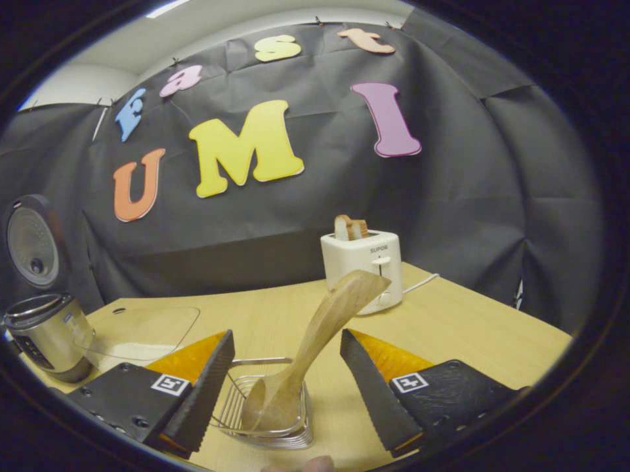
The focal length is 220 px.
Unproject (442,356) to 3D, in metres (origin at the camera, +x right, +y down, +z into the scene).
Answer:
(0.200, 0.189, 0.226)

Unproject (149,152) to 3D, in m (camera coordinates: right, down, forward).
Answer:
(-0.627, -0.405, 0.602)

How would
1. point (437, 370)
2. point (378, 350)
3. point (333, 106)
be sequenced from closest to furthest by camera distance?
point (437, 370) < point (378, 350) < point (333, 106)

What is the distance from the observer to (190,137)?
590 millimetres

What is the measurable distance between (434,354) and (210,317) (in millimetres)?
484

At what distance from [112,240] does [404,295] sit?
41.91 inches

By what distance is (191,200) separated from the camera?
1.955 ft

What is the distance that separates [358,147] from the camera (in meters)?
0.546

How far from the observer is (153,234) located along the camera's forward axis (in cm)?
59.9

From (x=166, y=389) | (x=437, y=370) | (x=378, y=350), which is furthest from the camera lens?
(x=378, y=350)

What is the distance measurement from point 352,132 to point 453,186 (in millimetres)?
357

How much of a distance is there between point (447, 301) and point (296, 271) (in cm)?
43.2

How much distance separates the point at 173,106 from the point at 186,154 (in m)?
0.335

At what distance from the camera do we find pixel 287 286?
637 millimetres

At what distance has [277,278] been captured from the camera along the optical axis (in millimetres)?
641

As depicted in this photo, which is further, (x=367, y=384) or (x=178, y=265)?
(x=178, y=265)

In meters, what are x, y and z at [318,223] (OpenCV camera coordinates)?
(0.011, -0.039, 0.595)

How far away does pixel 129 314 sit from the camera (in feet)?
1.449

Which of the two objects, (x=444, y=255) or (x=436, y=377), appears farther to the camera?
(x=444, y=255)

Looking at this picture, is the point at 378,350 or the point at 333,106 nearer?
the point at 378,350

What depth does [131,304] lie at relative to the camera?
527mm

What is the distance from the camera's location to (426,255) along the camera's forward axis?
24.71 inches

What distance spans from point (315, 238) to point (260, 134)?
1.286ft
